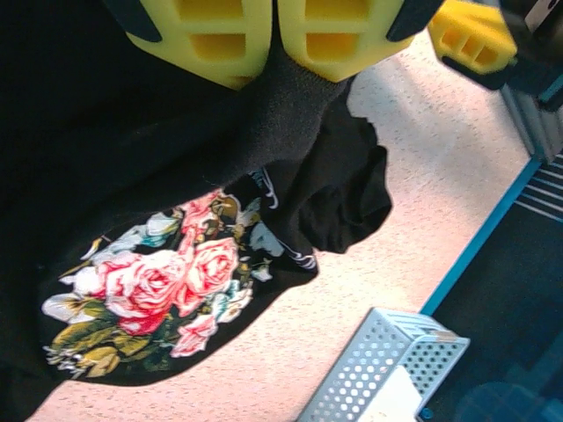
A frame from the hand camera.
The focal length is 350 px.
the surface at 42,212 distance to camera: 196 mm.
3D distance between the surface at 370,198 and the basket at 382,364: 286 mm.
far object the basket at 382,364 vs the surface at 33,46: The basket at 382,364.
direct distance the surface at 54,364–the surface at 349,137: 291 mm.
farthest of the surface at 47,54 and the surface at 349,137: The surface at 349,137.
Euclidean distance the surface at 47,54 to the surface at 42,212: 86 mm.
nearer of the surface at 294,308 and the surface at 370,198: The surface at 370,198.
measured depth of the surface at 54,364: 244 mm.
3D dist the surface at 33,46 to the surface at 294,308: 363 mm.
